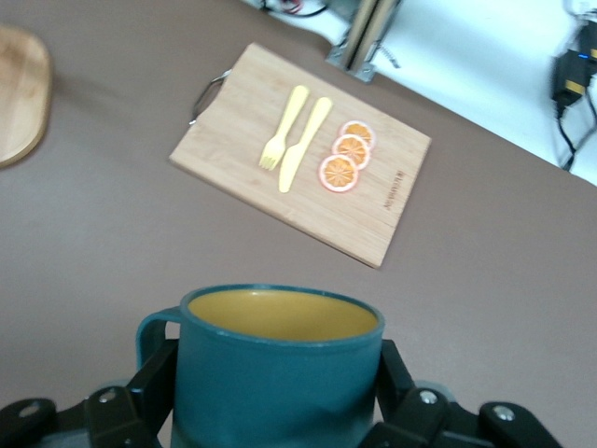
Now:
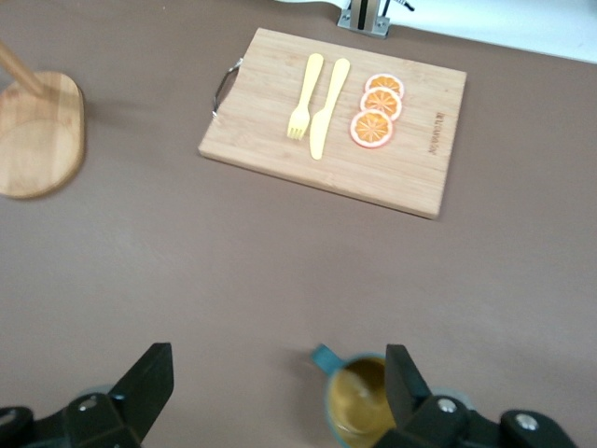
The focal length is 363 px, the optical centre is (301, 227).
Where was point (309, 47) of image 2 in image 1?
[296, 76]
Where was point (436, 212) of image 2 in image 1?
[378, 263]
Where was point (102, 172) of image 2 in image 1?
[61, 157]
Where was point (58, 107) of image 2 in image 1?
[21, 73]
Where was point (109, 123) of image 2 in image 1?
[77, 105]
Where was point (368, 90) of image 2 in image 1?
[343, 135]
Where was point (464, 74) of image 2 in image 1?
[428, 138]
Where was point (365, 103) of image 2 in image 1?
[337, 147]
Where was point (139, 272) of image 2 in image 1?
[88, 271]
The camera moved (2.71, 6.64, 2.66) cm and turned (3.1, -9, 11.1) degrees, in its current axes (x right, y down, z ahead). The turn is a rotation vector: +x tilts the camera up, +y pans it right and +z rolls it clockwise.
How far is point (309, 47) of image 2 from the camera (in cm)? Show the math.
Same point in image 1: (296, 76)
Lens distortion: small
Without the rotation = (296, 76) rotated by (-3.1, 9, -11.1) degrees = (326, 96)
Parallax in y = 96 - 47 = 49 px
Pixels from centre = 96 - 227 = -131 px
Depth = (focal length * move down - pixels from centre * move ahead) / parallax = (363 * 6.64 - (-131) * 2.66) / 49 = (2410.32 - (-348.46)) / 49 = 2758.78 / 49 = 56.3 cm
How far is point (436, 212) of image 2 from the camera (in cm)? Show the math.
Same point in image 1: (378, 263)
Lens distortion: small
Without the rotation = (378, 263) rotated by (-3.1, 9, -11.1) degrees = (448, 263)
Parallax in y = 263 - 212 = 51 px
Pixels from centre = 263 - 227 = 36 px
Depth = (focal length * move down - pixels from centre * move ahead) / parallax = (363 * 6.64 - 36 * 2.66) / 51 = (2410.32 - 95.76) / 51 = 2314.56 / 51 = 45.4 cm
